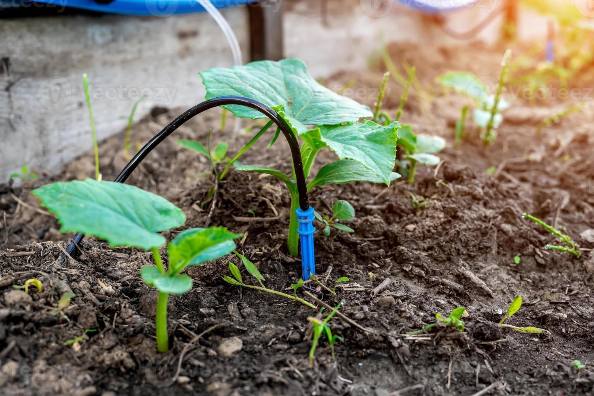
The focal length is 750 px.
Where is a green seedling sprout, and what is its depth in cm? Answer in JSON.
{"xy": [138, 232], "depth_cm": 54.3}
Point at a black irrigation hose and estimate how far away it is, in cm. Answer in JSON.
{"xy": [196, 112], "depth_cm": 65.0}
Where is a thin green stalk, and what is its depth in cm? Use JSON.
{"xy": [92, 125], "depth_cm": 81.8}
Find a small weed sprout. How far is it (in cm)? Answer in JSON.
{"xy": [260, 280], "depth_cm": 68.6}
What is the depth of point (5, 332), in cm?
58.0
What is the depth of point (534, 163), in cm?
98.1
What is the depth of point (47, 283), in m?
0.617
